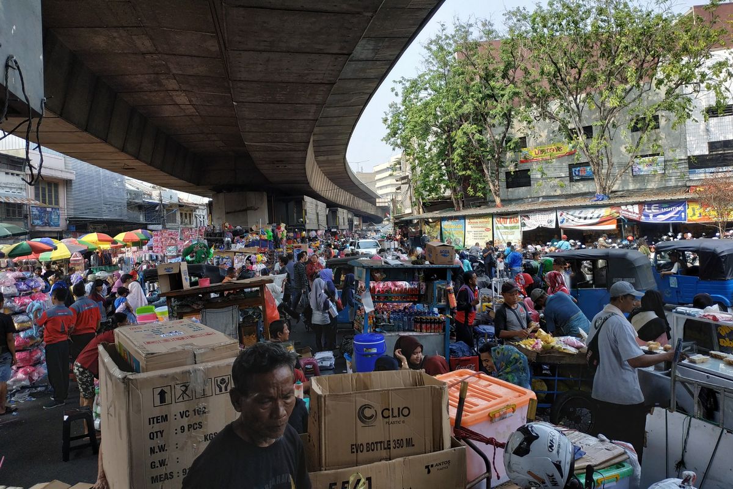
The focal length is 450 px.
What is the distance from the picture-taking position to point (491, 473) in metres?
2.98

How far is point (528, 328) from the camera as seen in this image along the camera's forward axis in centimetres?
675

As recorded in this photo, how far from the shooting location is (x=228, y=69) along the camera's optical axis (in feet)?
21.2

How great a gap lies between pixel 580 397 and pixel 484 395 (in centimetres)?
264

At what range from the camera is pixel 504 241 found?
26.0 metres

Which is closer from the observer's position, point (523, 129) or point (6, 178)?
point (6, 178)

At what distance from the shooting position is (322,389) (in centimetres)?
281

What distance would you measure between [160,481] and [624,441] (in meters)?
4.21

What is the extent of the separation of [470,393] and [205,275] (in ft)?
22.4

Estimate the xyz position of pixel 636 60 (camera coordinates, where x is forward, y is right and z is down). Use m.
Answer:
(24.44, 14.77, -10.09)

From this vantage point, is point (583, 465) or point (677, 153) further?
point (677, 153)

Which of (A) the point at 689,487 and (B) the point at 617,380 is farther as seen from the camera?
(B) the point at 617,380

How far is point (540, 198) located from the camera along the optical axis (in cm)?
3050

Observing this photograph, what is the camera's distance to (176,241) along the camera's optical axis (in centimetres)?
1512

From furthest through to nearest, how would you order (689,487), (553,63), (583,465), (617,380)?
(553,63)
(617,380)
(583,465)
(689,487)

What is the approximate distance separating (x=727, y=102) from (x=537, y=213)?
41.2 ft

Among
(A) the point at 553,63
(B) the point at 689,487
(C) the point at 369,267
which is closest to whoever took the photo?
(B) the point at 689,487

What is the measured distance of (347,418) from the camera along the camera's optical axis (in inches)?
101

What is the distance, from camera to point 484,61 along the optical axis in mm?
28719

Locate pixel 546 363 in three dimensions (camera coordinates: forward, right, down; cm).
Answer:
(581, 234, 155)

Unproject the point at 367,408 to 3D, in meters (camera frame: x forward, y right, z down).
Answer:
(2.58, 0.01, 0.95)

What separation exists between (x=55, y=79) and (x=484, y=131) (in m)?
28.4

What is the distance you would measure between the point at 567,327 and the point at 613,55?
2353 centimetres
